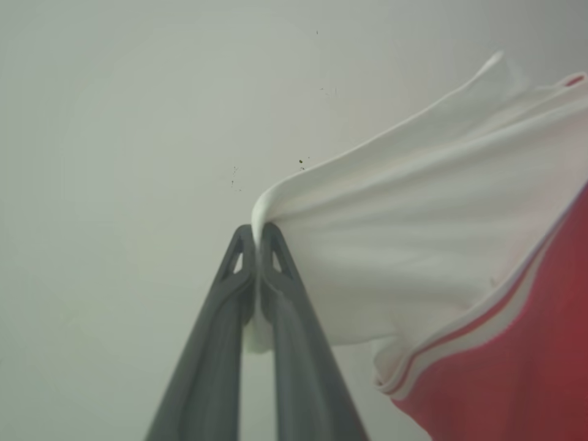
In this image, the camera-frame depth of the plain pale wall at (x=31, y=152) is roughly 13.5 in.
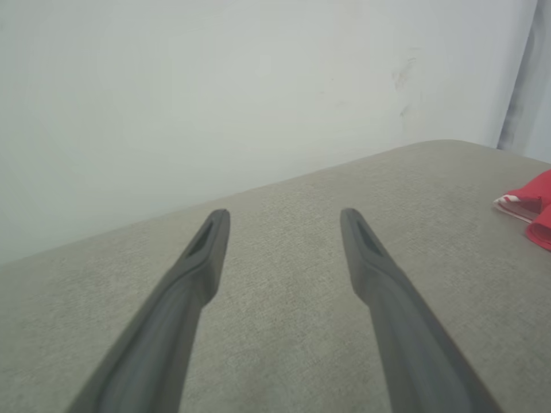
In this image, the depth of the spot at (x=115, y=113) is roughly 17.6 in.
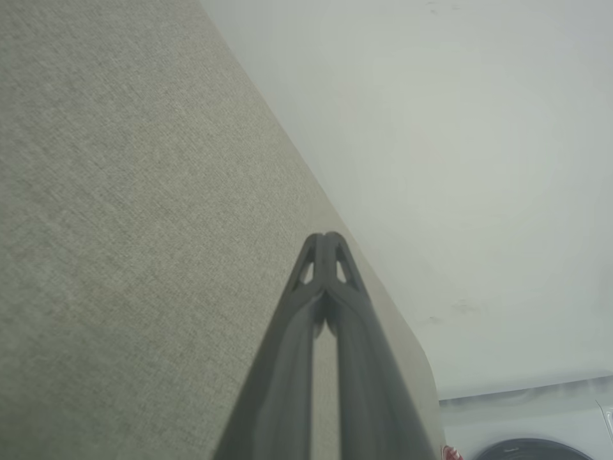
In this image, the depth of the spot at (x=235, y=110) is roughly 12.4 in.
